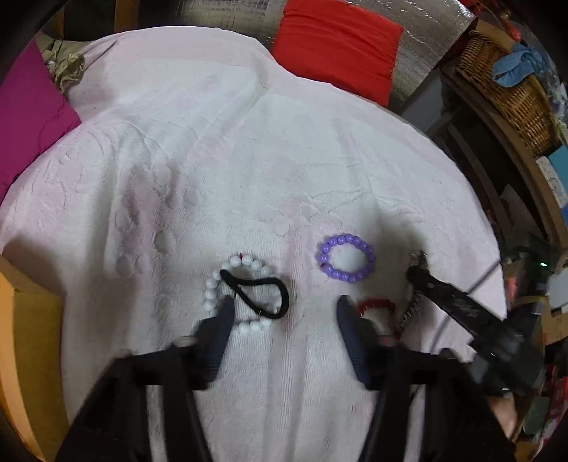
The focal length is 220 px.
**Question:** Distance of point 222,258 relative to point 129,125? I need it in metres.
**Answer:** 0.228 m

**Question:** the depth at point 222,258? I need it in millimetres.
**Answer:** 179 mm

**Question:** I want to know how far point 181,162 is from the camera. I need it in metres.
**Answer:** 0.203 m

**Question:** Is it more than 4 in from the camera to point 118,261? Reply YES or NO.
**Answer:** YES

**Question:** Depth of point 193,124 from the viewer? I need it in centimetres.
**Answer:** 23.3 cm

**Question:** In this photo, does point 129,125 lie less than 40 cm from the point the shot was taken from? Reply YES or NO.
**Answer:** YES

